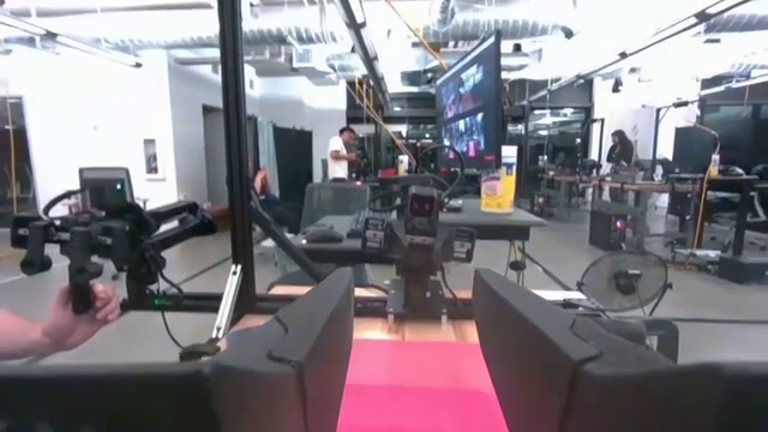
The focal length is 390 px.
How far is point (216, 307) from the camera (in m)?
0.83
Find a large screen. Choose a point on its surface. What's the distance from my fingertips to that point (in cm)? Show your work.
Where the fingertips would meet: at (419, 284), depth: about 10.9 cm
Large screen: at (467, 87), depth: about 126.2 cm
Forward = object depth - fingertip depth = 126.2 - 10.9 = 115.3 cm
Right of the fingertips: about 26.8 cm
Down from the fingertips: about -44.5 cm
Straight-line distance = sqrt(forward^2 + right^2 + down^2) = sqrt(115.3^2 + 26.8^2 + (-44.5)^2) = 126.5 cm
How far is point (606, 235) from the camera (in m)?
4.23
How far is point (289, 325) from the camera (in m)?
0.07
